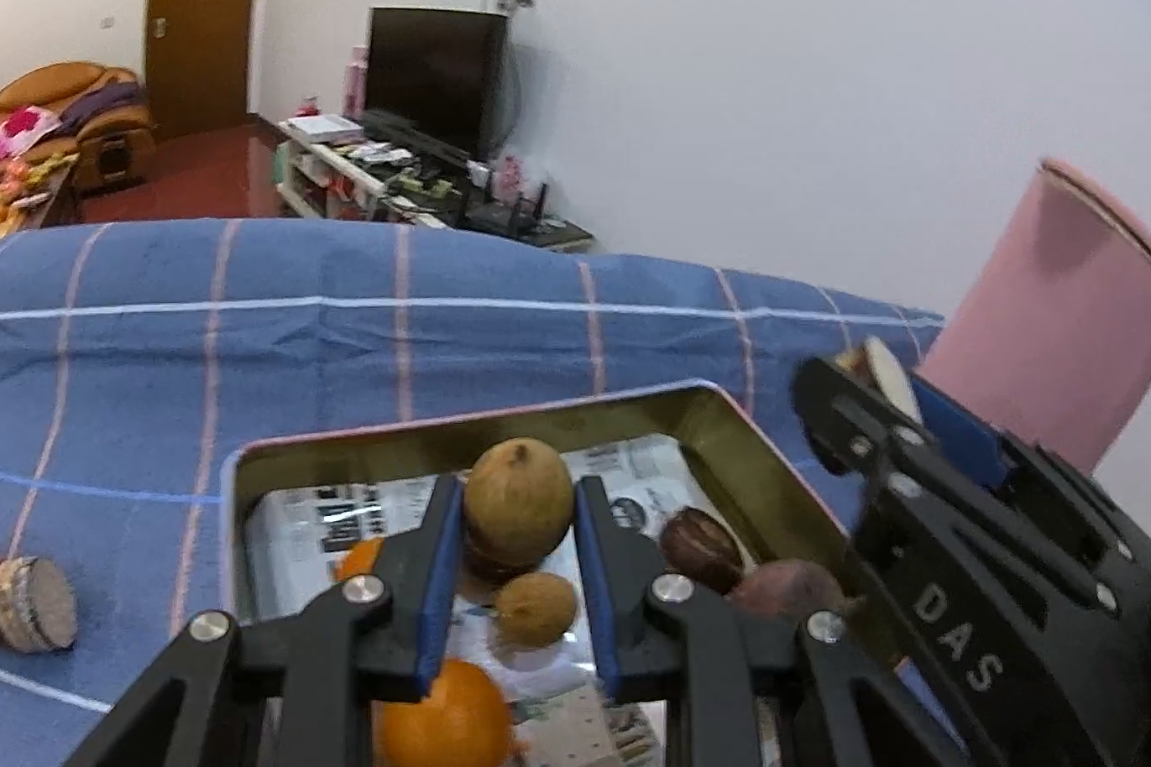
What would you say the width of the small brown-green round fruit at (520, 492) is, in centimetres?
2.4
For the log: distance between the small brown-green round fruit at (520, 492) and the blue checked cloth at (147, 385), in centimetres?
19.0
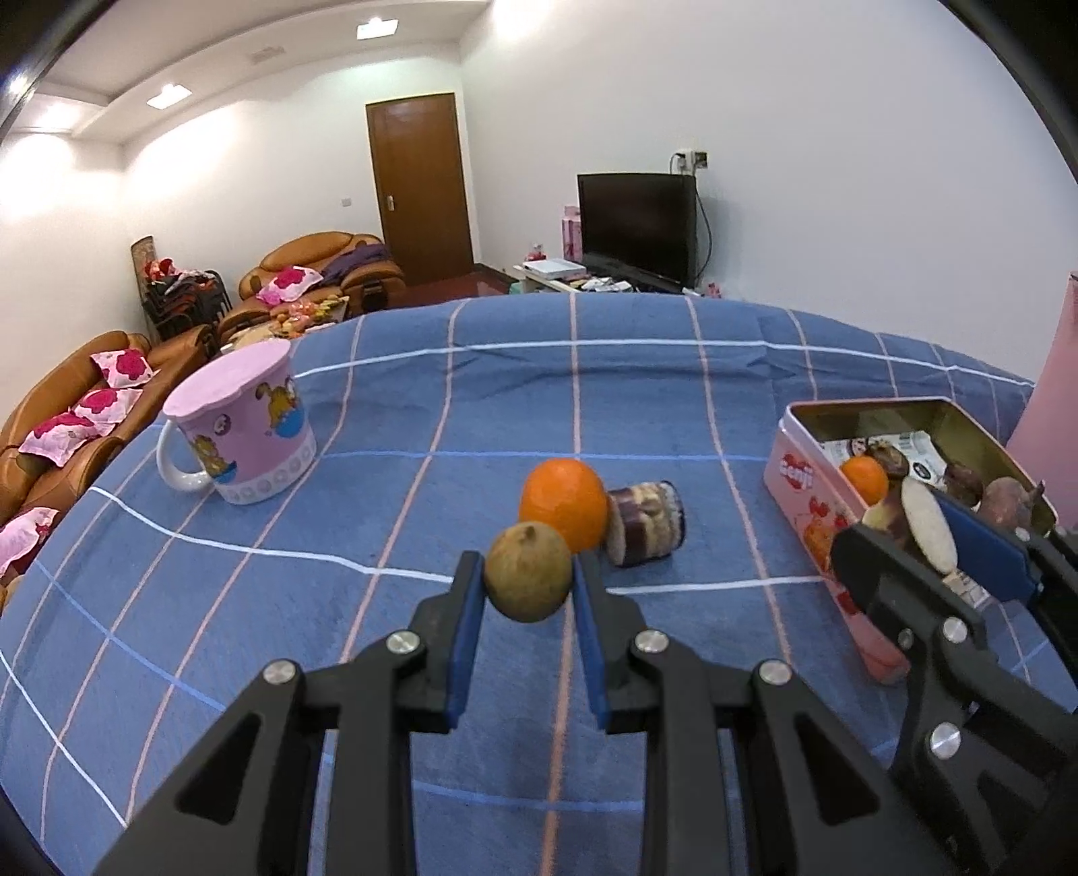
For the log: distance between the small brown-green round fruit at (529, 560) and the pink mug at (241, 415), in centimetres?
20.1
